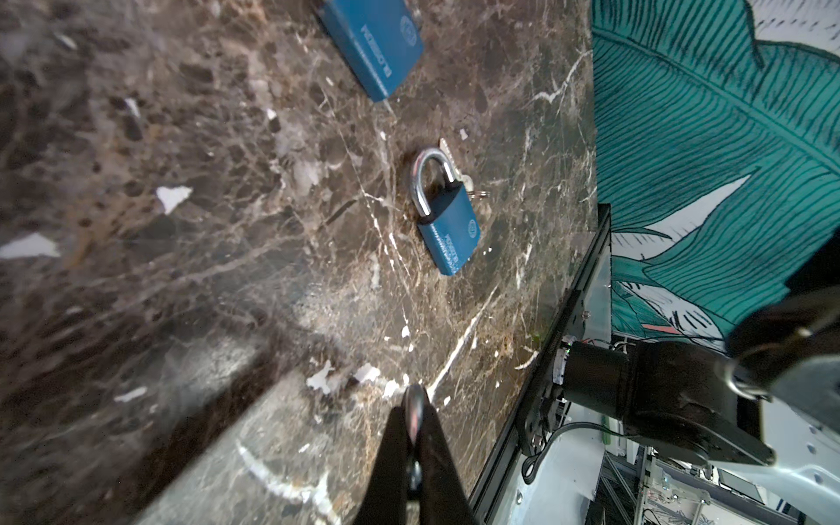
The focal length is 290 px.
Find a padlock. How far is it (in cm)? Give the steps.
Position in the image: (447, 223)
Edge pixels: (421, 152), (462, 265)
Span in the image = sqrt((462 - 421)^2 + (265 - 152)^2) = 120 px
Real span: about 6.1 cm
Distance = focal length * real span / span in the image = 290 * 6.1 / 120 = 14.7 cm
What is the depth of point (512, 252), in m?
0.245
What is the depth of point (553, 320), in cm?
33.9
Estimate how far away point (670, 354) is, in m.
0.259
